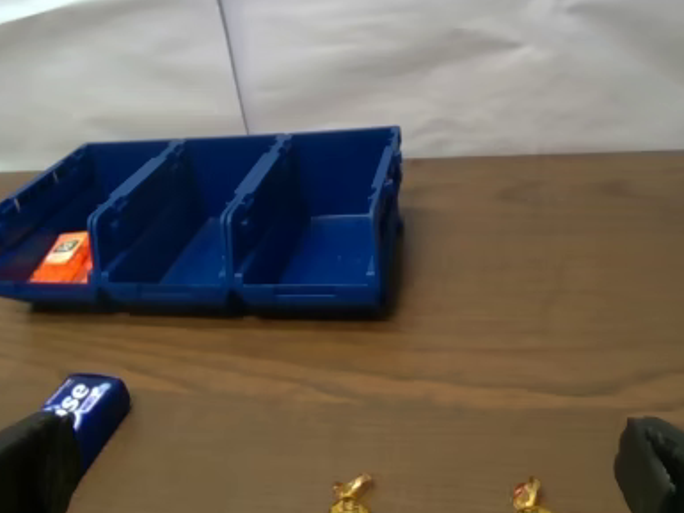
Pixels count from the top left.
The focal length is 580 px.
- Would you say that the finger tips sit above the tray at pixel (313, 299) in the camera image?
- no
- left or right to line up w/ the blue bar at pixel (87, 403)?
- left
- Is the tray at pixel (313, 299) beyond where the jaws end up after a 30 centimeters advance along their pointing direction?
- no
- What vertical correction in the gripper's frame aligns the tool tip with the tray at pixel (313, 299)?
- 13.9 centimeters down
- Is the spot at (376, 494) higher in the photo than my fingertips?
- no
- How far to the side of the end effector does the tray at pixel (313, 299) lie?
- 3.1 centimeters to the left
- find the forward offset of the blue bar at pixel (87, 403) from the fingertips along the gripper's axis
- roughly 16.5 centimeters
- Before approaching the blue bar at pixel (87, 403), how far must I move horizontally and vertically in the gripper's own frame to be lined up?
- 15.2 centimeters to the left; 16.0 centimeters down
